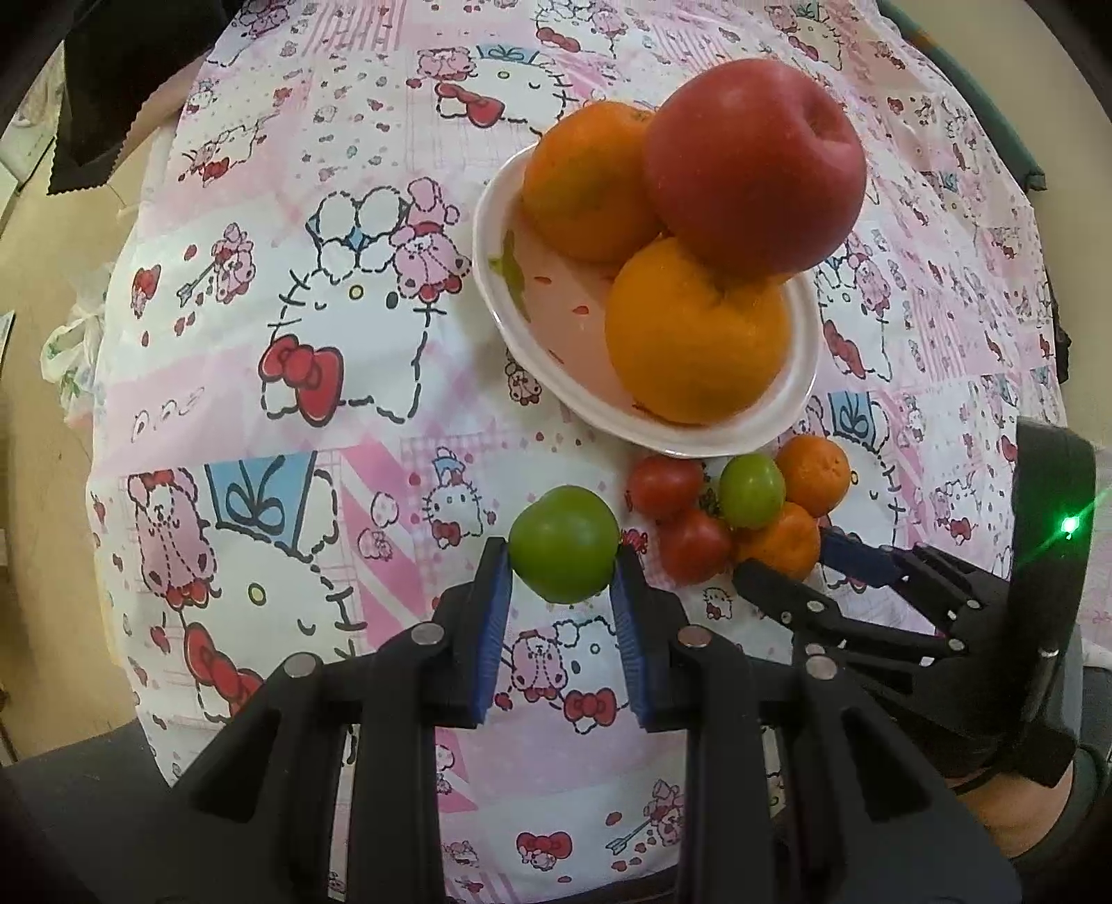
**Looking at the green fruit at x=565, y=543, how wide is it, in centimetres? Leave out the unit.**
3

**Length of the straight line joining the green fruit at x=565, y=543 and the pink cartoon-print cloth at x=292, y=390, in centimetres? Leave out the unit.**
13

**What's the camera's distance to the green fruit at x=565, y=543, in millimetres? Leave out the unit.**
108

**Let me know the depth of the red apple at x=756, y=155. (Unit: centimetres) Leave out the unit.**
9

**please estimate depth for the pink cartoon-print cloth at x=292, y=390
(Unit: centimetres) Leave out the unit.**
15

